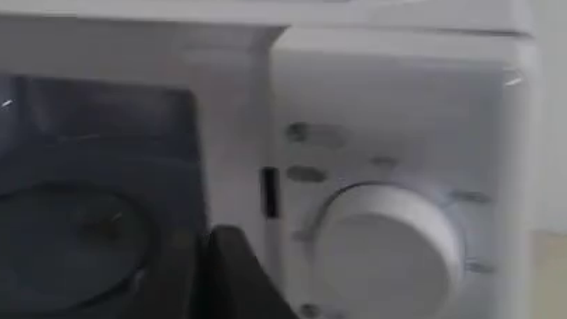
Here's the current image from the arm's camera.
For alignment with the dials at (x=387, y=249), is a left correction of the hand required? Yes or no?
=> No
Compute the distance along the gripper's forward axis from the finger tips to the dials at (x=387, y=249). (Unit: cm) Digits only.
=> 8.8
